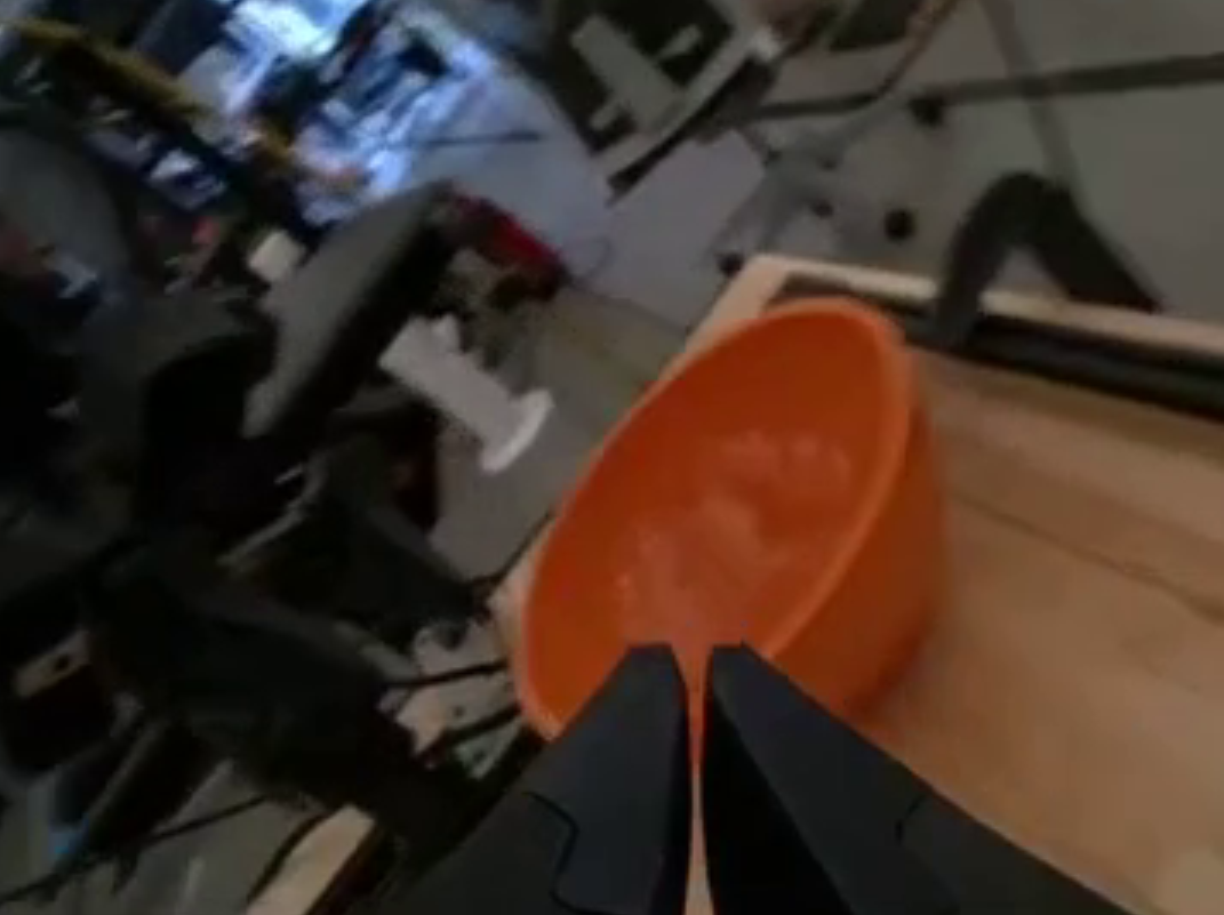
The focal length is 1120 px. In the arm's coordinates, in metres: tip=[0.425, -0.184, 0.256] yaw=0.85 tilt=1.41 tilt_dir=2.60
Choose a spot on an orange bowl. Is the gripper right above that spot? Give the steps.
Orange bowl: at (745, 550)
Going straight down, the gripper lands: below the picture
Offset right in the picture ≈ -0.132 m
Offset up in the picture ≈ 0.332 m
Picture right, in the arm's axes = (cos(yaw), sin(yaw)) = (cos(0.85), sin(0.85)) = (0.660, 0.751)
Picture up, in the arm's axes = (-sin(yaw), cos(yaw)) = (-0.751, 0.660)
Move = offset right × picture right + offset up × picture up = -0.132 × (0.660, 0.751) + 0.332 × (-0.751, 0.660) = (-0.336, 0.120) m
New position = tip + move = (0.425, -0.184) + (-0.336, 0.120) = (0.089, -0.064) m
Distance to move = √((-0.336)² + 0.120²) = 0.357 m
Lined up (within 0.02 m)? 0.357 ≥ 0.02, so no
